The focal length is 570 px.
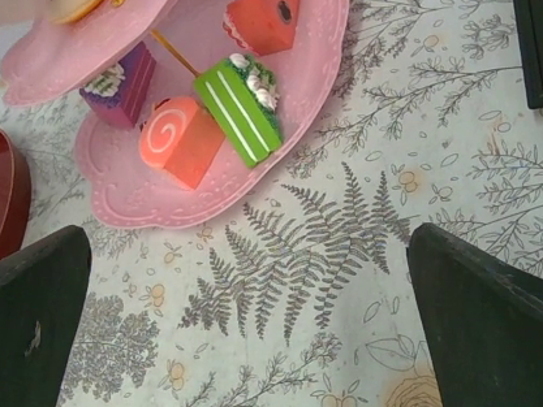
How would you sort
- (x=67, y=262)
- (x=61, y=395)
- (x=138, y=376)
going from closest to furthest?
(x=67, y=262) < (x=138, y=376) < (x=61, y=395)

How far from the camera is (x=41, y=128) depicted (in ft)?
1.902

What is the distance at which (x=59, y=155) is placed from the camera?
53.4 centimetres

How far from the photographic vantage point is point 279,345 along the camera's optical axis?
1.030 feet

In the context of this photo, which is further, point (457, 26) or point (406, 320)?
point (457, 26)

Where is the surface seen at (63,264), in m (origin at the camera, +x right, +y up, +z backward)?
(-0.048, -0.014, -0.129)

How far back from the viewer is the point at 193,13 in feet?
1.603

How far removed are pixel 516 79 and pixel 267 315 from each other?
0.187m

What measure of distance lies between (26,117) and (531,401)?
2.043 feet

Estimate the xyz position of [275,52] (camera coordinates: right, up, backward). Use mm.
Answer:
(2, 112, -411)

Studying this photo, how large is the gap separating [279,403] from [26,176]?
35.7 cm

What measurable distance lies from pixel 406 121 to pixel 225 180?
0.412ft

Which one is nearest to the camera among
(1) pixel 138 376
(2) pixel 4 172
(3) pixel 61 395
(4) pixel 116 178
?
(1) pixel 138 376

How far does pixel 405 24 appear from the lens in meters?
0.361

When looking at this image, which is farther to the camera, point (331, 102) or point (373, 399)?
point (331, 102)

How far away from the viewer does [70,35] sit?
382 millimetres

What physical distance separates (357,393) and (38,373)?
0.194 m

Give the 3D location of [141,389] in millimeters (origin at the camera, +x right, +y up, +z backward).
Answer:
(-82, -115, -354)

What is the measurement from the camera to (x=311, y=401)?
0.289 meters

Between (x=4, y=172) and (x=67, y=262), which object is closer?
(x=67, y=262)

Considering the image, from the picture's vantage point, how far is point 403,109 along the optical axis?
0.334 m

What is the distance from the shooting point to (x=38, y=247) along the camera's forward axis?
12.1 cm

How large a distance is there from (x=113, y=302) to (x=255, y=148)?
0.153 metres
